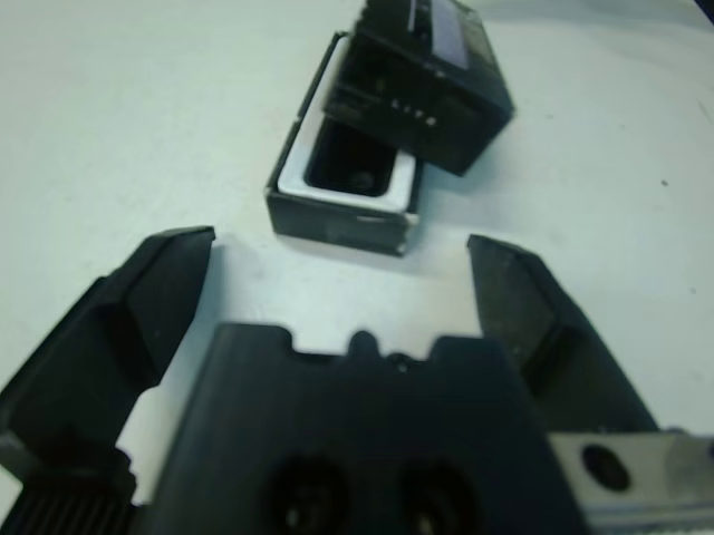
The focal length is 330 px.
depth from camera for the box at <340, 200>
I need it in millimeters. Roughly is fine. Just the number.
109
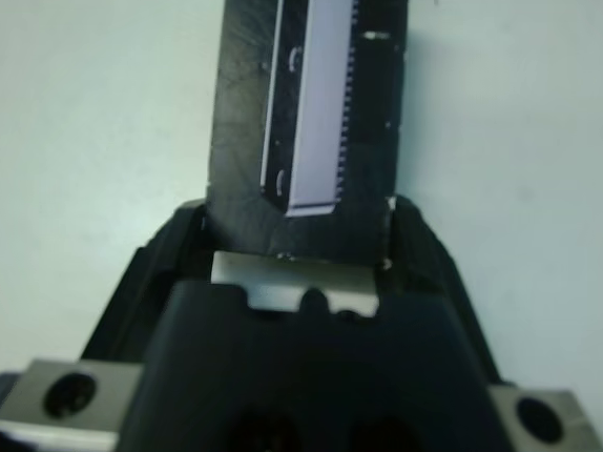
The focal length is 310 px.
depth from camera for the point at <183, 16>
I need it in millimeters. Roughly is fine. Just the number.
146
